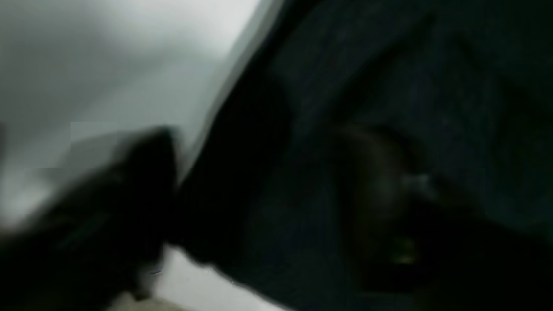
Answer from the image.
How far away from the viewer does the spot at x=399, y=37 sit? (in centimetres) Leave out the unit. 15
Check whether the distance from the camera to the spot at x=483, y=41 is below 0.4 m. yes
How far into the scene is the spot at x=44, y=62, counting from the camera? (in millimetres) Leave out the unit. 126
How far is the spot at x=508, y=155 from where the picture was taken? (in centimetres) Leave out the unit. 15
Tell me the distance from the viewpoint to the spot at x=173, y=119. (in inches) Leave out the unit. 5
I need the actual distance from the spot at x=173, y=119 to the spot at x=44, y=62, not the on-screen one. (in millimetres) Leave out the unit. 45
